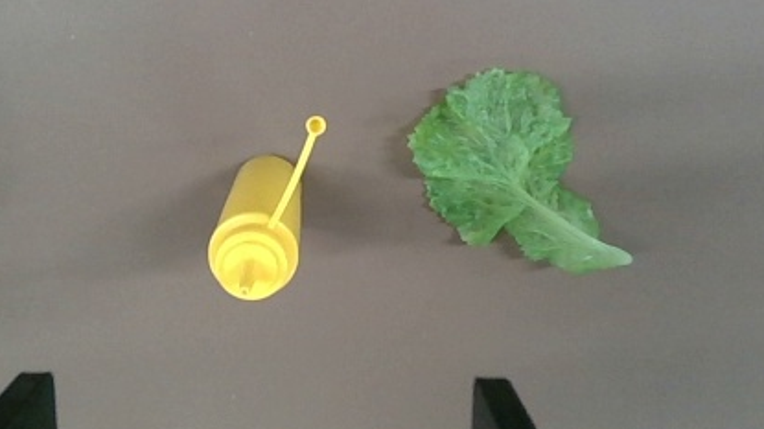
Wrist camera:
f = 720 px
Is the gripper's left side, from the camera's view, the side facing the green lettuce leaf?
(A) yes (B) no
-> B
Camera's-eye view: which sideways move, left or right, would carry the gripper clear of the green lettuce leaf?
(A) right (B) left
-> B
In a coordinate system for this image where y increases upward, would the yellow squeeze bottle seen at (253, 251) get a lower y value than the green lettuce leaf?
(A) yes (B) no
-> A
